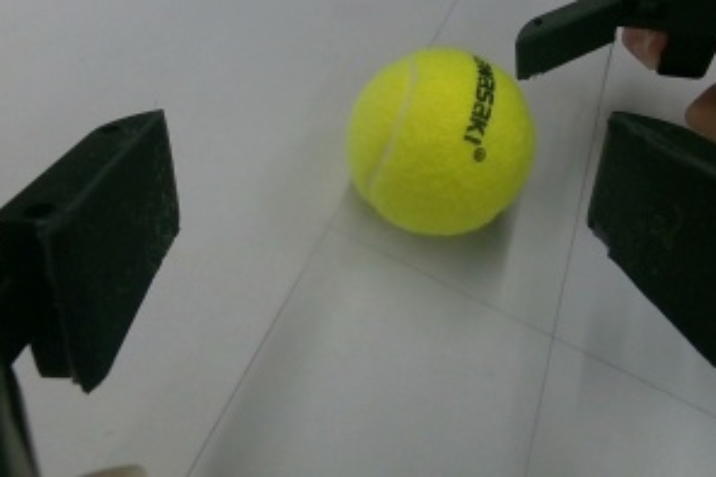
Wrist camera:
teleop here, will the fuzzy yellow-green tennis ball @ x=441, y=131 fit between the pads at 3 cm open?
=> no
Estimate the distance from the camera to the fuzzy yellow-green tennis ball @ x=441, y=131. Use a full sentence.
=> The camera sees the fuzzy yellow-green tennis ball @ x=441, y=131 at a depth of 16.1 cm.
